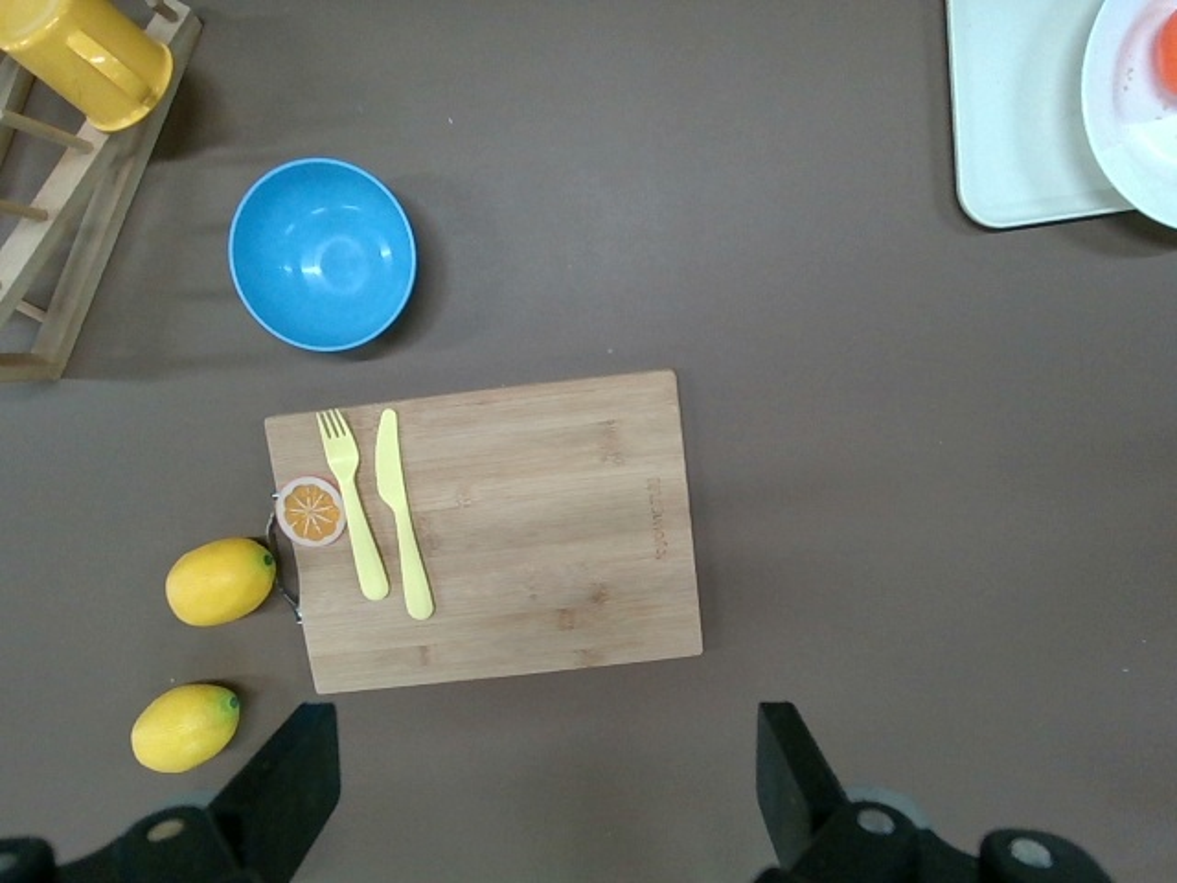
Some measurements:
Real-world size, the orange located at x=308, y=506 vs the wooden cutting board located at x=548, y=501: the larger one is the wooden cutting board.
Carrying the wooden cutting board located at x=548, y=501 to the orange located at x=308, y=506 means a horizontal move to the left in the frame.
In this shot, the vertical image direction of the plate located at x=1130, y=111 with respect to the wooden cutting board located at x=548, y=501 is up.
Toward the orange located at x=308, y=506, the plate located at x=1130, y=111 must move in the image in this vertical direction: down.
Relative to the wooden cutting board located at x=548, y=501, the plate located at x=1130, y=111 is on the right in the image.
